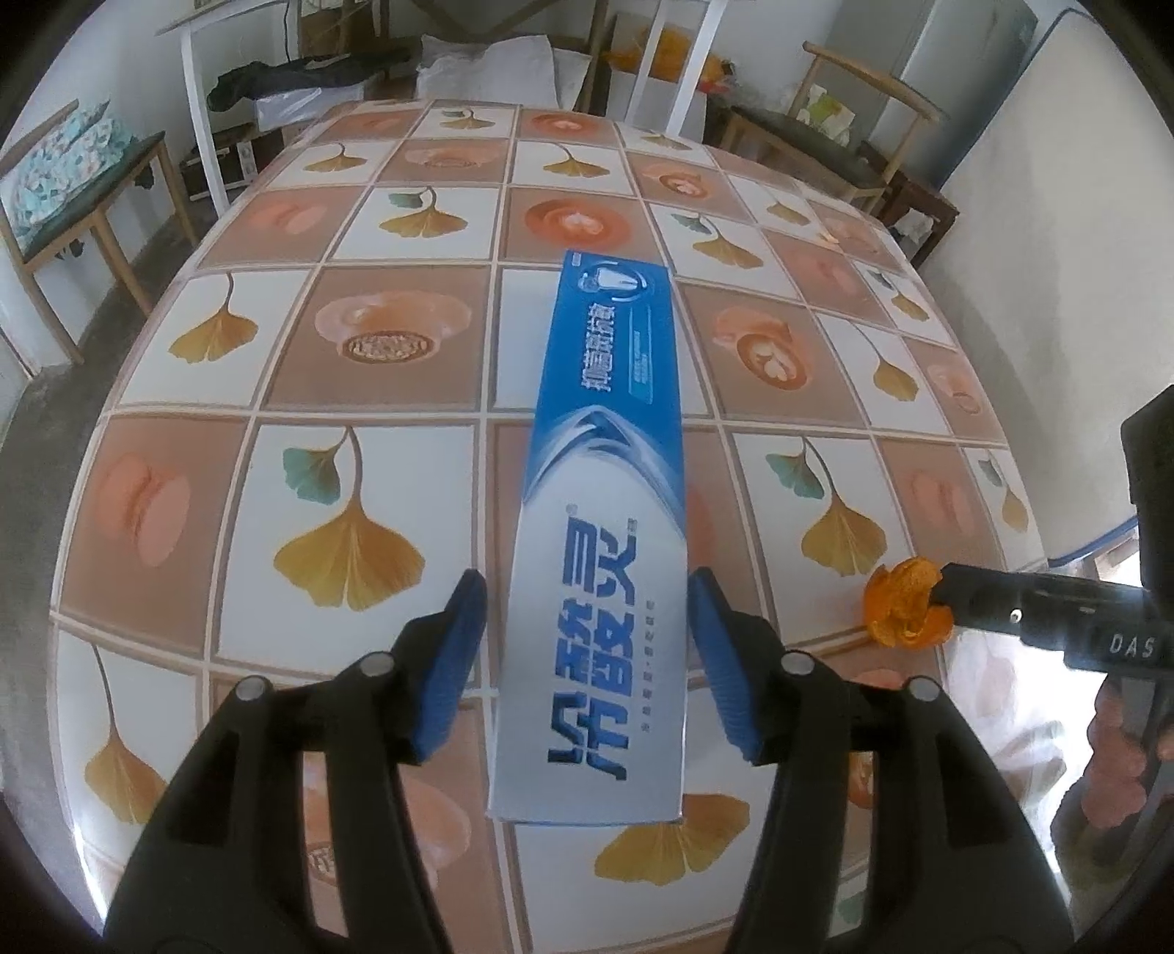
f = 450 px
is the toothpaste box @ (602, 529) thinner than 2cm across
Write 1 for yes and 0 for no.
=> 0
Let me know the depth of the toothpaste box @ (602, 529).
=> approximately 11.5cm
